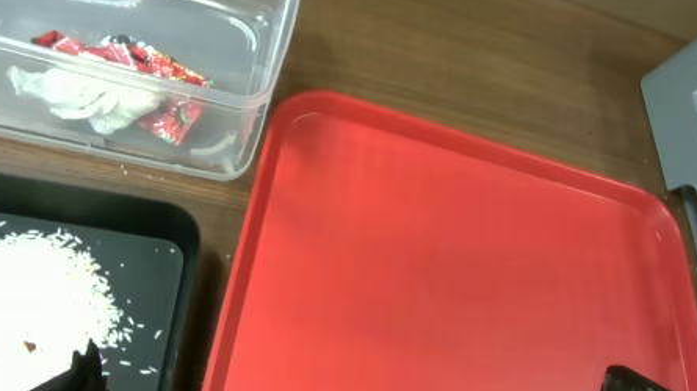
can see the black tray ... yes
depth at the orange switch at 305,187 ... no orange switch visible
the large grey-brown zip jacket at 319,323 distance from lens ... large grey-brown zip jacket not visible
